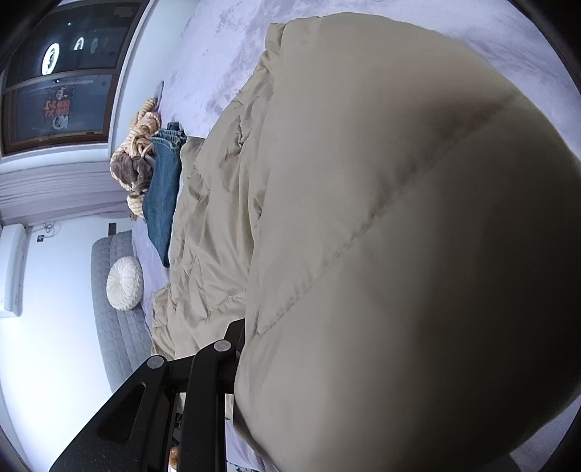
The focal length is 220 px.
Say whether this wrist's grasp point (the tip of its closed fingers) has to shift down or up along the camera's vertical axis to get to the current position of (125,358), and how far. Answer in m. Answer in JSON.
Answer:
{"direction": "down", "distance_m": 0.657}

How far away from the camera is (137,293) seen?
114.6cm

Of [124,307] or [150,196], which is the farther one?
[124,307]

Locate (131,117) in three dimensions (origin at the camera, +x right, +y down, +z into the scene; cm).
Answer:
(-122.0, -102.9, 122.4)

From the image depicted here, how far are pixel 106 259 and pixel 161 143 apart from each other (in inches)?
54.00

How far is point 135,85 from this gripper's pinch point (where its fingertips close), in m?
1.89

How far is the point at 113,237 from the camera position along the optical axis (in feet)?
4.90

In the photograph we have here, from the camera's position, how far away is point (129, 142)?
2.377 feet

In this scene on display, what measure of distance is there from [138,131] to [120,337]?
1.22 m

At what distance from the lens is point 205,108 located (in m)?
0.37

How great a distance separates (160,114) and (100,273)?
1239 mm

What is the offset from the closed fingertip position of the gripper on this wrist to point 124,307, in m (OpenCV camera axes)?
(-1.029, 0.346, 0.987)

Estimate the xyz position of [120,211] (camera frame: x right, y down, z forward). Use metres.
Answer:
(-1.685, -0.372, 1.808)

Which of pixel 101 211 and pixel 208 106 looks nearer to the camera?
pixel 208 106

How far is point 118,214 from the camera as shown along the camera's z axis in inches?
71.44

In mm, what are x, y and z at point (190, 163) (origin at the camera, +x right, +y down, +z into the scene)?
(-114, -101, 238)

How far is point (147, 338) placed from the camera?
3.766 ft

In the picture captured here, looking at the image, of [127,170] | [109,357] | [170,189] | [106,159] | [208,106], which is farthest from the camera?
[106,159]

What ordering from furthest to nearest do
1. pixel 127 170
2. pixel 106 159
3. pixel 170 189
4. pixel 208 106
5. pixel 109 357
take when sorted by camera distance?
pixel 106 159
pixel 109 357
pixel 127 170
pixel 170 189
pixel 208 106

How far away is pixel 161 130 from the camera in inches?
21.57

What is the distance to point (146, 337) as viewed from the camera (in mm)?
1149

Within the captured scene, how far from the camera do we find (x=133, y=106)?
1.16 m

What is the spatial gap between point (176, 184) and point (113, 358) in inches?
49.47

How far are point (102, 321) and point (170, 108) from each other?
138.5 cm

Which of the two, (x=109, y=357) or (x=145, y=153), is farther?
(x=109, y=357)

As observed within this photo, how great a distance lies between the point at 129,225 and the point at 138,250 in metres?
0.82
